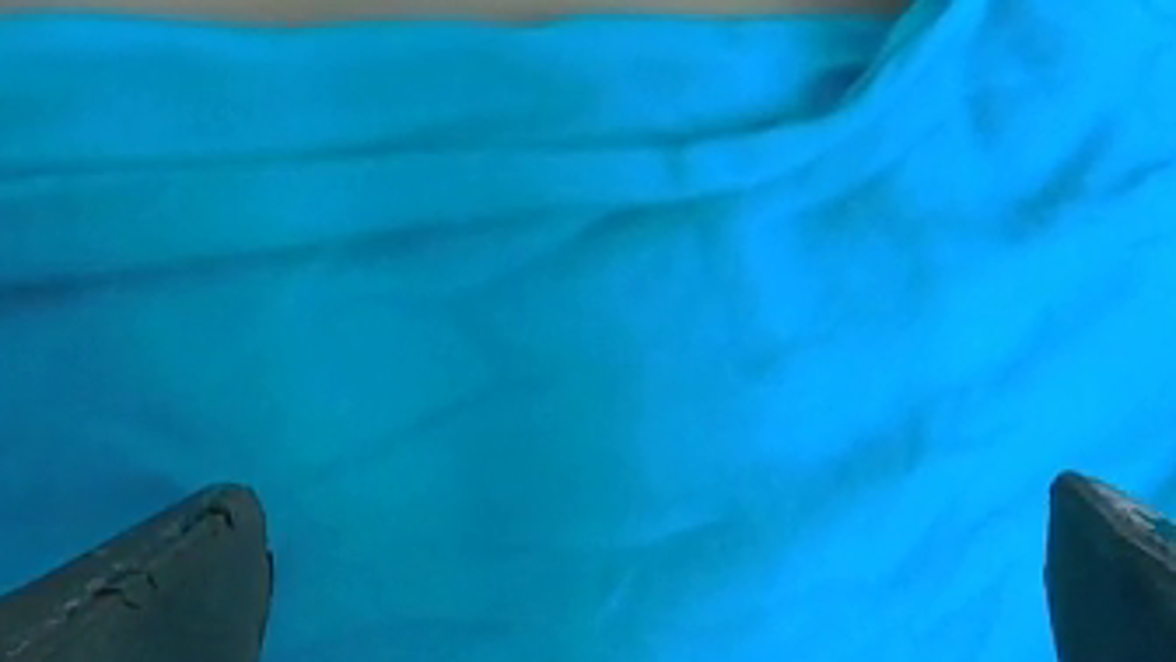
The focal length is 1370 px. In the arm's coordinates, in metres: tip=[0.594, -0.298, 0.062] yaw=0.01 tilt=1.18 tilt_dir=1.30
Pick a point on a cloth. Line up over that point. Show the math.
Cloth: pixel (649, 362)
Going straight down, the gripper lands at: (527, 532)
Gap right in the picture ≈ 0.017 m
Gap up in the picture ≈ 0.024 m
Picture right, in the arm's axes = (cos(yaw), sin(yaw)) = (cos(0.01), sin(0.01)) = (1.000, 0.010)
Picture up, in the arm's axes = (-sin(yaw), cos(yaw)) = (-0.010, 1.000)
Move = gap right × picture right + gap up × picture up = 0.017 × (1.000, 0.010) + 0.024 × (-0.010, 1.000) = (0.017, 0.024) m
Goal = tip + move = (0.594, -0.298) + (0.017, 0.024) = (0.611, -0.274) m
Distance to move = √(0.017² + 0.024²) = 0.029 m
Lined up before moving (within 0.02 m)? 0.029 ≥ 0.02, so no
